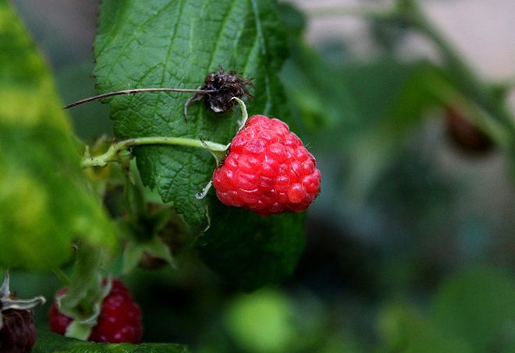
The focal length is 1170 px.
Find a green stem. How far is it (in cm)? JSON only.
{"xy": [148, 141], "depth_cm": 20.7}
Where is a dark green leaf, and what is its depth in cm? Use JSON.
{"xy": [251, 245], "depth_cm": 22.8}
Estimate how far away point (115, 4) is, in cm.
22.0
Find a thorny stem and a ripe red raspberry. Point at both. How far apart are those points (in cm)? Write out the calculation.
Thorny stem: pixel (134, 92), depth ≈ 20.8 cm
Ripe red raspberry: pixel (267, 170), depth ≈ 20.2 cm
Difference in the image plane ≈ 2.7 cm
Depth difference = 20.8 - 20.2 = 0.6 cm
Distance = √(difference in the image plane² + depth difference²) = √(2.7² + 0.6²) = 2.8 cm
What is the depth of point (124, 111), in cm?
20.8
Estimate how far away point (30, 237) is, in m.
0.156
